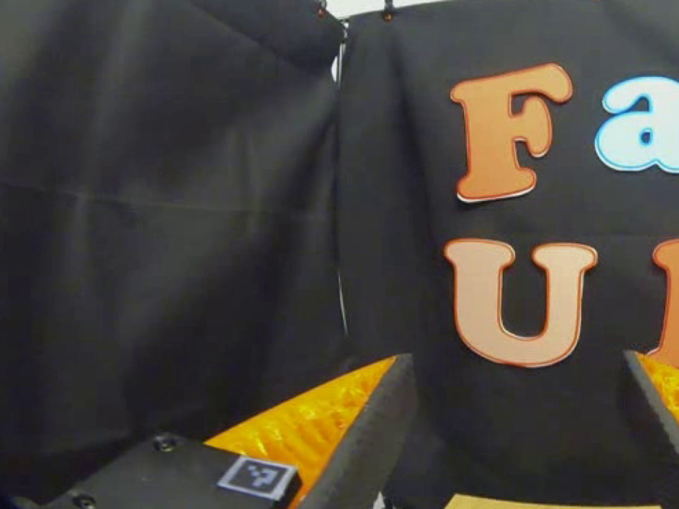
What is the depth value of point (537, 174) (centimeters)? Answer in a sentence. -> From the lens, point (537, 174) is about 78.6 cm away.
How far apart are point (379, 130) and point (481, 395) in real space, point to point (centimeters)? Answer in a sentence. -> From point (379, 130) to point (481, 395) it is 74.2 cm.
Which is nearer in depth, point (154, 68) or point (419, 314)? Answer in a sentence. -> From the camera's viewpoint, the closer of point (154, 68) and point (419, 314) is point (154, 68).
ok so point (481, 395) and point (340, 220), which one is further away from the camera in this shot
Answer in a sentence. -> In this photo, of point (481, 395) and point (340, 220), the more distant one is point (340, 220).
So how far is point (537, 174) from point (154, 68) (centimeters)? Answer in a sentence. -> The straight-line distance between point (537, 174) and point (154, 68) is 75.1 cm.
